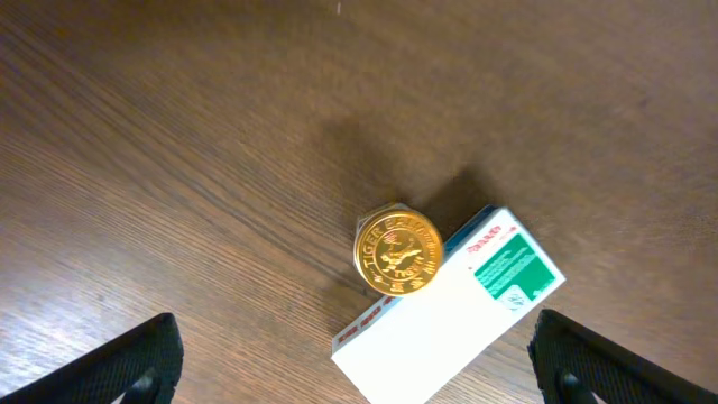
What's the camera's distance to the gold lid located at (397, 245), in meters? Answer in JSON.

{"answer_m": 0.165}

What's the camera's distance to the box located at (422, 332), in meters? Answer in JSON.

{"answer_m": 0.188}

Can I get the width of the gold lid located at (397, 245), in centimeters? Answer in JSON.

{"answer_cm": 3.9}

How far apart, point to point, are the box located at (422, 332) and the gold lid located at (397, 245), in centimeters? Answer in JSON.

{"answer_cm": 5.6}

